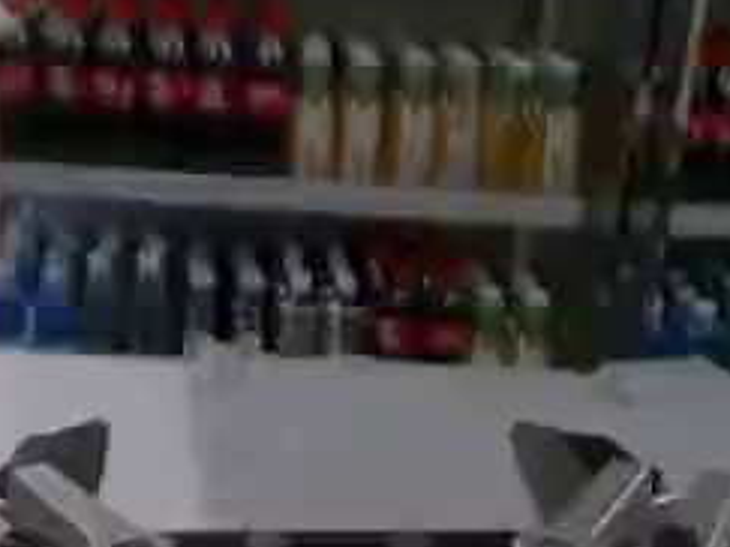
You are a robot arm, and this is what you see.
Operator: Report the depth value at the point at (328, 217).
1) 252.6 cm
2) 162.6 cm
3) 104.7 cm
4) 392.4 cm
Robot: 2
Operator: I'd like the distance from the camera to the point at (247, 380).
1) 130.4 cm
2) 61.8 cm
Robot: 2
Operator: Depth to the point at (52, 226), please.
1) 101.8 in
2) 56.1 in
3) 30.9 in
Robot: 2
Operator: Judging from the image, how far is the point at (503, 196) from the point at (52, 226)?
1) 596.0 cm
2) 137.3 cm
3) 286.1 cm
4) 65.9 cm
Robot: 4
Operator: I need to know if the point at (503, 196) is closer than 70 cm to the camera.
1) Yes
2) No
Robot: 2
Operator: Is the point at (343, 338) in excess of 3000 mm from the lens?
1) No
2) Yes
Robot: 1
